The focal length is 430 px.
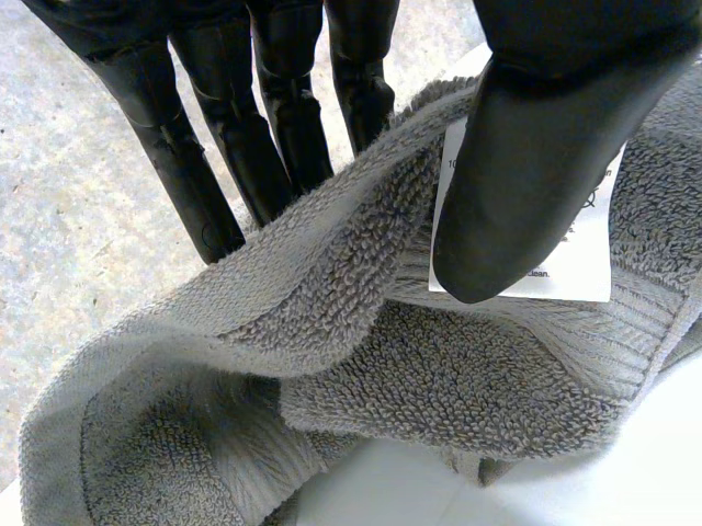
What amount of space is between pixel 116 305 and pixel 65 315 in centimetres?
6.0

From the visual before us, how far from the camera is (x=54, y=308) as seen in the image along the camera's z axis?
1.785 feet

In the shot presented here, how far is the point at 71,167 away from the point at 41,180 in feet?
0.125

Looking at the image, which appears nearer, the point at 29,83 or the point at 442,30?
the point at 29,83

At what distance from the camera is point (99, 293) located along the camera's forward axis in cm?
57.1

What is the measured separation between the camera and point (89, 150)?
559mm

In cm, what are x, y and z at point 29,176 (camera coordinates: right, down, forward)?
(-39.9, -11.1, 52.7)

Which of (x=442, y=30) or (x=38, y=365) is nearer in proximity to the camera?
(x=38, y=365)

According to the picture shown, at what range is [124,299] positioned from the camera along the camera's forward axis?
23.11 inches

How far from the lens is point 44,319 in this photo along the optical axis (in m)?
0.539

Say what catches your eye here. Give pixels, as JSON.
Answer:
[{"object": "white label", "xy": [581, 258]}]

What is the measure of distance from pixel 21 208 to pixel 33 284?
3.71 inches

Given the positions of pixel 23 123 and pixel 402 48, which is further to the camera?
pixel 402 48

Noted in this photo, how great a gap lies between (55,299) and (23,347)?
67 millimetres

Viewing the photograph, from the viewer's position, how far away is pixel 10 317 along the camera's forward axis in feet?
1.709

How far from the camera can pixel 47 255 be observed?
0.539m

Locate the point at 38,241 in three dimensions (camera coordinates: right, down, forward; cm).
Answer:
(-39.2, -3.1, 53.4)

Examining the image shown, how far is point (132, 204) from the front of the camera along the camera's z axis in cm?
58.8
